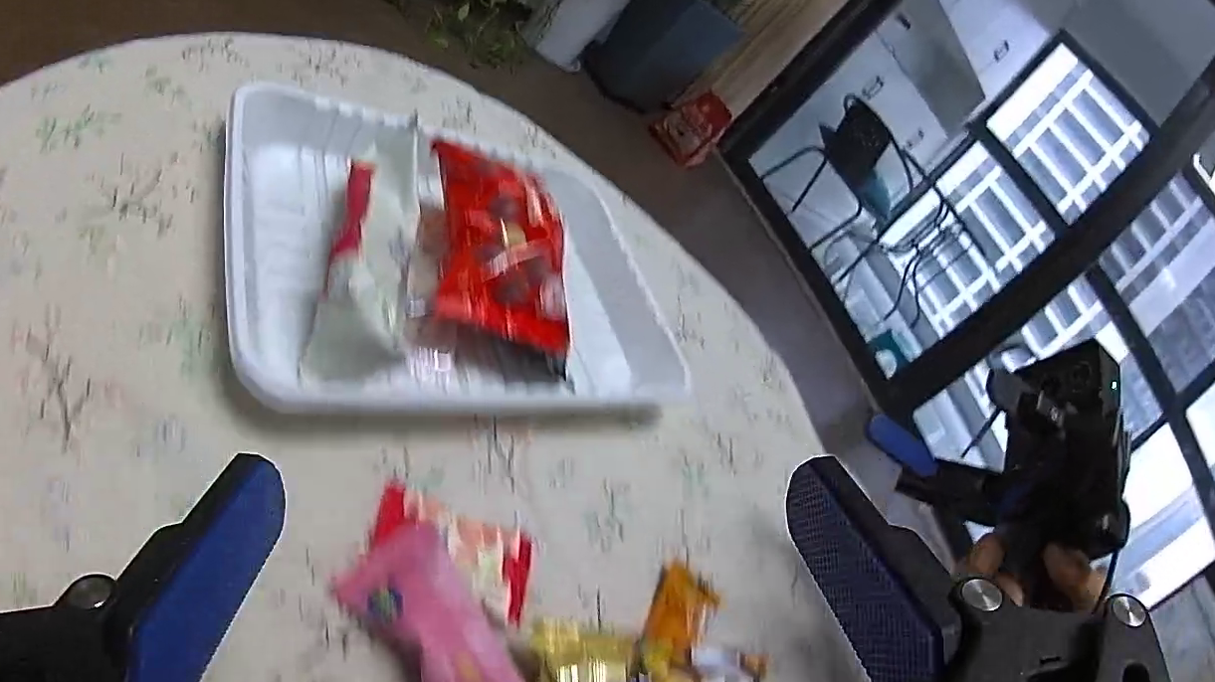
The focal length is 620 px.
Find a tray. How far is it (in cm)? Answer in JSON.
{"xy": [290, 141], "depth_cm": 38.1}
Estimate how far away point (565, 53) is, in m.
2.604
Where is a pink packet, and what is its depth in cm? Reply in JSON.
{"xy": [405, 586], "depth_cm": 23.8}
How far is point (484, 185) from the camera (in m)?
0.385
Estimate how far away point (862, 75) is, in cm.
299.2
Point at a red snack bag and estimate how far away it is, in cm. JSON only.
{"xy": [500, 284], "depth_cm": 34.9}
